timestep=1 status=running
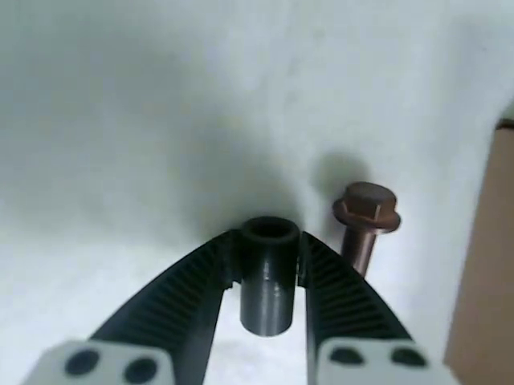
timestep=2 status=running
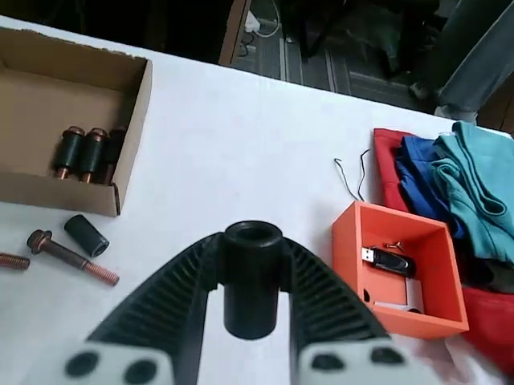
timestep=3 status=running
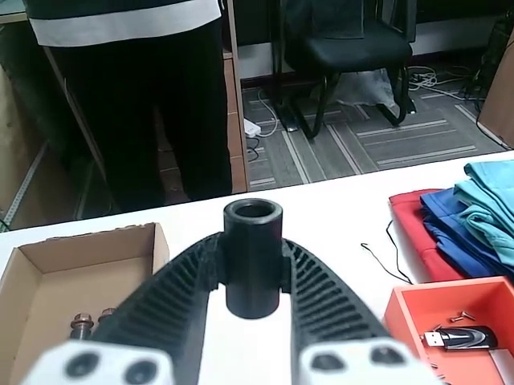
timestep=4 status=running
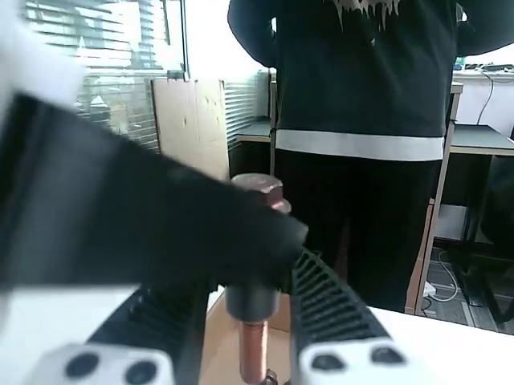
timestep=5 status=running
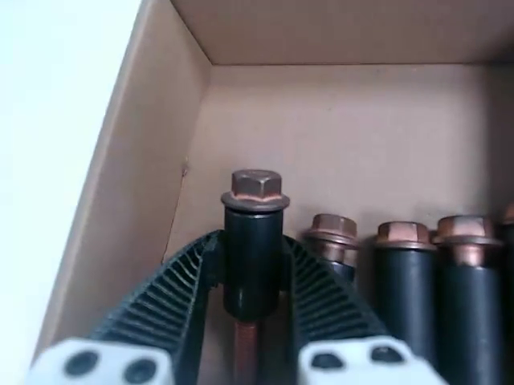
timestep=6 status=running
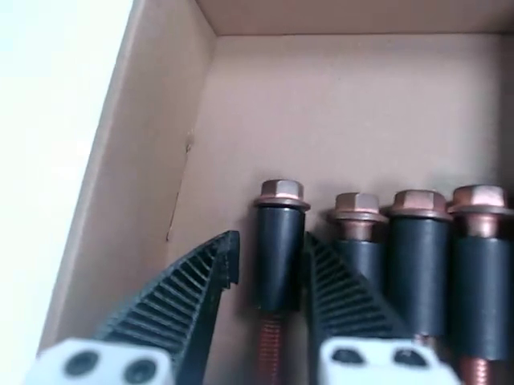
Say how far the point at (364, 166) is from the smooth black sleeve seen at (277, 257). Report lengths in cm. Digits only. 5.0
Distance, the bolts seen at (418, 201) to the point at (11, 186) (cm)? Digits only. 18.1
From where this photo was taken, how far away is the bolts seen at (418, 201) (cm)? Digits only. 11.8
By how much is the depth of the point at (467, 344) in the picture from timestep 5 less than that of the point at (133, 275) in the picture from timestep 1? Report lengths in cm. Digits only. 4.1
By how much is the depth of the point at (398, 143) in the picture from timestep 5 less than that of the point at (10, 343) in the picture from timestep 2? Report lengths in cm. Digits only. 10.7
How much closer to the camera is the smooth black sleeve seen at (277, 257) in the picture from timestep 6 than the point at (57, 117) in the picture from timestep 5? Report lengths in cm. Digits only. 7.5
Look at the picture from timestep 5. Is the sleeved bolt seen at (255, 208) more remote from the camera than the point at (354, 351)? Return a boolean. true
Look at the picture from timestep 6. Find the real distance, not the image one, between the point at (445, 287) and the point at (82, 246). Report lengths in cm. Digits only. 11.4
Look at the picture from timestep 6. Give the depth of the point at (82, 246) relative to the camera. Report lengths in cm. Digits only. 11.5
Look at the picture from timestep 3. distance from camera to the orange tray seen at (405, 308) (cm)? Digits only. 30.0
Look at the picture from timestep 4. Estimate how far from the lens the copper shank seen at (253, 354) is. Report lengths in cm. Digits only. 15.4
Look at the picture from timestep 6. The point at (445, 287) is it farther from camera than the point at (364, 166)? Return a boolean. false
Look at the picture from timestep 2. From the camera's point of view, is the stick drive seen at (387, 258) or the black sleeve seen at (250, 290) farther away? stick drive
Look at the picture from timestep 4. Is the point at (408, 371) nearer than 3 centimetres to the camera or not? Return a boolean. false
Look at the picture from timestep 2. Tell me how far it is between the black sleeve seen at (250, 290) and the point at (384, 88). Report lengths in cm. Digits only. 163.6
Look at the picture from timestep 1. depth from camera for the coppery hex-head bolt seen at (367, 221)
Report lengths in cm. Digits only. 12.0
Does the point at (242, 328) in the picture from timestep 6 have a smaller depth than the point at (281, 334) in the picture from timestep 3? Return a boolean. true
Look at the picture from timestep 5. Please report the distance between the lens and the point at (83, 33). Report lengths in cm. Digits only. 21.5
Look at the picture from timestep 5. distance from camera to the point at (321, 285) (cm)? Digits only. 10.3
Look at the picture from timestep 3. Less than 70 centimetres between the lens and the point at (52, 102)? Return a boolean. false
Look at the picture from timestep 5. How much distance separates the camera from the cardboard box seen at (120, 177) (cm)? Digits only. 12.6
